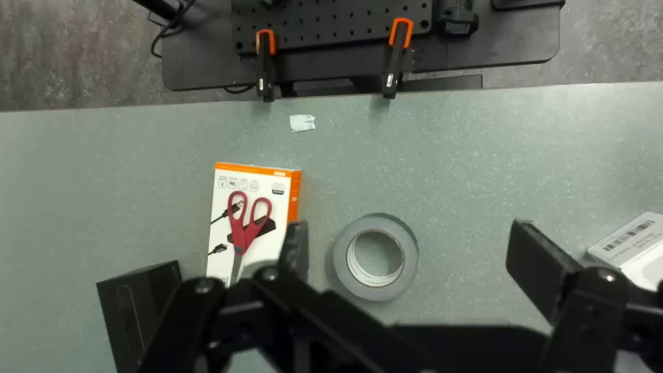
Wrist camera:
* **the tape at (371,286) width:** 119 millimeters
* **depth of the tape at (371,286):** 552 millimeters
